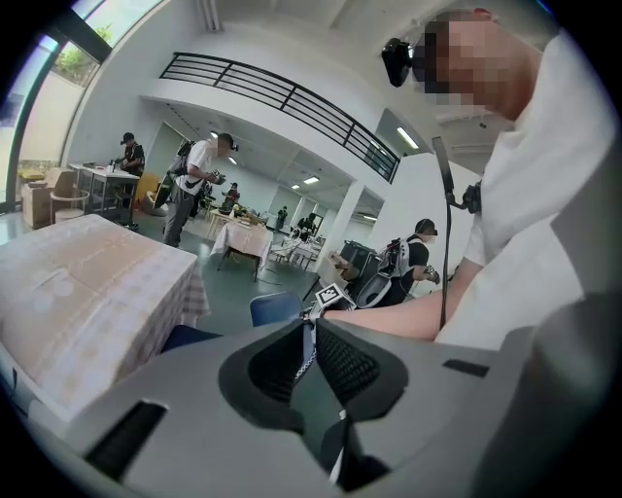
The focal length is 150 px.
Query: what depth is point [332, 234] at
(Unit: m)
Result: 3.382 m or so.
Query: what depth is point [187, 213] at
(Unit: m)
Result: 1.477 m or so.
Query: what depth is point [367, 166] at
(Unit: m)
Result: 3.012 m or so.
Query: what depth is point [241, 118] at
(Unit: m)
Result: 2.059 m or so.
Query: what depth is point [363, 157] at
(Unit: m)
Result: 3.103 m or so.
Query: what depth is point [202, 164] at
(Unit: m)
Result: 1.237 m or so.
